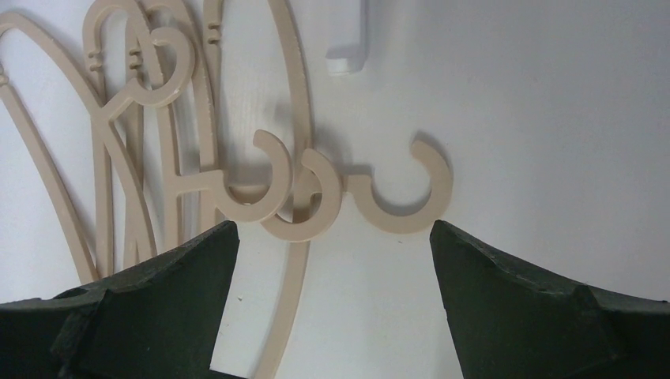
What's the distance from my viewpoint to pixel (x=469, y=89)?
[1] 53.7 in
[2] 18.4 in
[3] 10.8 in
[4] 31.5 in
3
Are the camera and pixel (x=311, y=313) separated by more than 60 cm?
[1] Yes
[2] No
2
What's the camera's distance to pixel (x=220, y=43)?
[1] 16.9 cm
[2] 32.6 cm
2
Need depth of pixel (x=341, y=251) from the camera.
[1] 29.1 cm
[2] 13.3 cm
1
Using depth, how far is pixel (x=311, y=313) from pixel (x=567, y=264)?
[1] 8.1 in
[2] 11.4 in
1
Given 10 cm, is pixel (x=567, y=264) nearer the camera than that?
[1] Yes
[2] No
2
